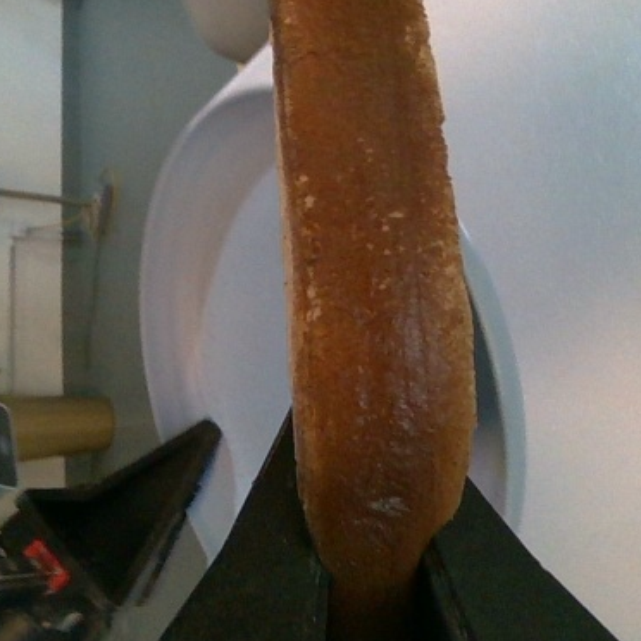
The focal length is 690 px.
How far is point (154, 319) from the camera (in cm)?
31.3
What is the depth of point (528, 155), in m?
0.49
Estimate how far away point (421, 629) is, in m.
0.07
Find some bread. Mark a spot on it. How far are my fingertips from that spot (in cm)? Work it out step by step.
Where the fingertips would meet: pixel (347, 402), depth ≈ 10.0 cm
Bread: pixel (374, 285), depth ≈ 7.0 cm
Forward = object depth - fingertip depth = 7.0 - 10.0 = -3.0 cm
Right of the fingertips ≈ 0.0 cm
Down from the fingertips ≈ -1.9 cm
Straight-line distance = √(forward² + right² + down²) = √((-3.0)² + 0.0² + (-1.9)²) = 3.6 cm
